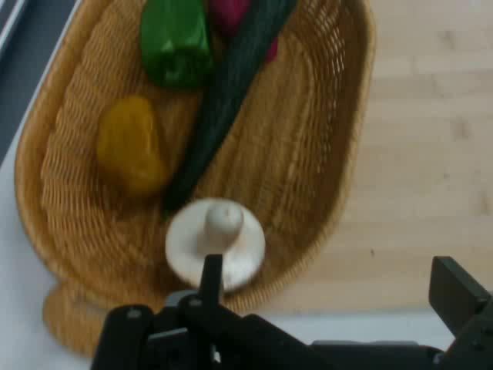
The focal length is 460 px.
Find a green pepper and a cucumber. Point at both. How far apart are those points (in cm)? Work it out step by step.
Green pepper: at (177, 50), depth ≈ 39.8 cm
Cucumber: at (266, 17), depth ≈ 39.3 cm
Difference in the image plane ≈ 8.0 cm
Depth difference = 39.8 - 39.3 = 0.5 cm
Straight-line distance = √(difference in the image plane² + depth difference²) = √(8.0² + 0.5²) = 8.0 cm
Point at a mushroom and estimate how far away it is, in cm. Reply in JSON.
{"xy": [199, 225], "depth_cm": 33.7}
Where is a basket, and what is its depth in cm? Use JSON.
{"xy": [283, 162], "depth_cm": 40.7}
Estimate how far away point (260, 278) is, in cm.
33.9
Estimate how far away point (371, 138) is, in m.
0.415
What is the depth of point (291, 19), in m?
0.448
